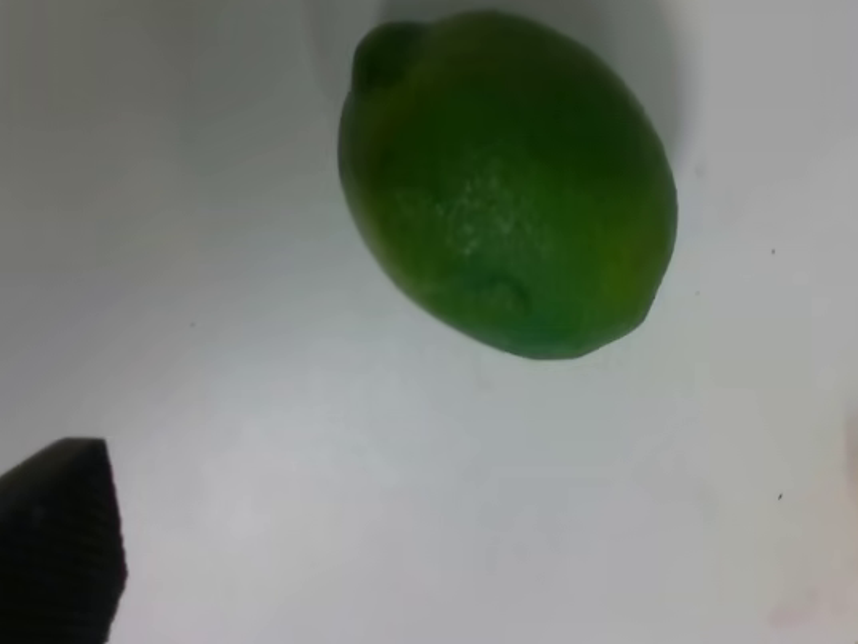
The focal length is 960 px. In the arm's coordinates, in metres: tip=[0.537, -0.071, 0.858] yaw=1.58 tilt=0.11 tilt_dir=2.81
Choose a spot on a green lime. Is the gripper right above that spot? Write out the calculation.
Green lime: pixel (510, 187)
Where the gripper would land: (513, 337)
Error right in the image ~ -0.001 m
Error up in the image ~ 0.030 m
Image right, in the arm's axes = (cos(yaw), sin(yaw)) = (cos(1.58), sin(1.58)) = (-0.009, 1.000)
Image up, in the arm's axes = (-sin(yaw), cos(yaw)) = (-1.000, -0.009)
Move = error right * image right + error up * image up = -0.001 * (-0.009, 1.000) + 0.030 * (-1.000, -0.009) = (-0.030, -0.001) m
New position = tip + move = (0.537, -0.071) + (-0.030, -0.001) = (0.507, -0.072) m
Length of the move = sqrt((-0.030)**2 + (-0.001)**2) = 0.030 m
Lined up (within 0.02 m)? 0.030 >= 0.02, so no
